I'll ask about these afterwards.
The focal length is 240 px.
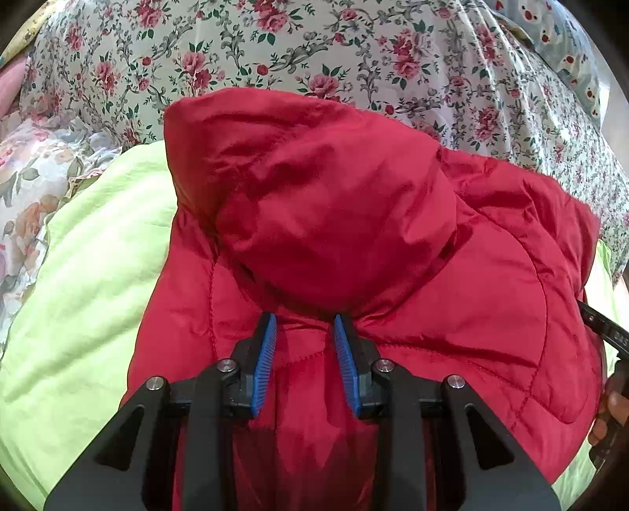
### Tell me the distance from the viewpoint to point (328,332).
0.12 metres

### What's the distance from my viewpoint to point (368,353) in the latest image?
0.09 metres

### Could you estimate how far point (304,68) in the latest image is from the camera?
0.19 metres

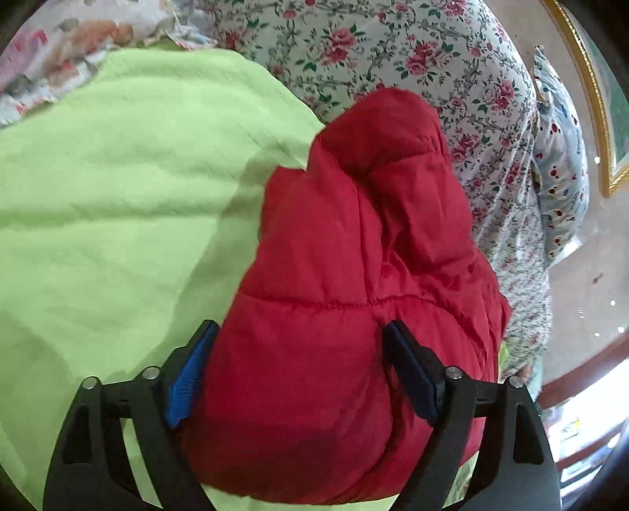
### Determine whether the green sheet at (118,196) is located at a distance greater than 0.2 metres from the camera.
no

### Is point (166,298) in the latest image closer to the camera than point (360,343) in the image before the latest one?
no

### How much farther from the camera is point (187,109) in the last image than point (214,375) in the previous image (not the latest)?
0.09 metres

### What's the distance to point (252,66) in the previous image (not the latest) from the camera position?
0.19 metres

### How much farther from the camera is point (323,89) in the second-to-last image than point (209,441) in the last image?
0.14 metres

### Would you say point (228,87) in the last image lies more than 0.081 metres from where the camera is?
yes

